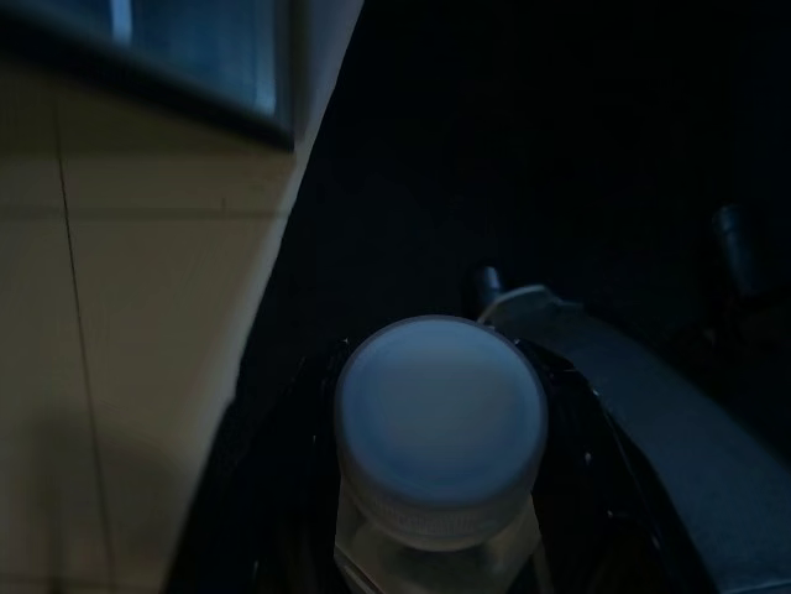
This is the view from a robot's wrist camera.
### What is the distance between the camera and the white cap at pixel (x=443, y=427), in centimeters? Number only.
7.6

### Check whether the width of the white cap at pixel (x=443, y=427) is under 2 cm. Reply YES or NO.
NO.

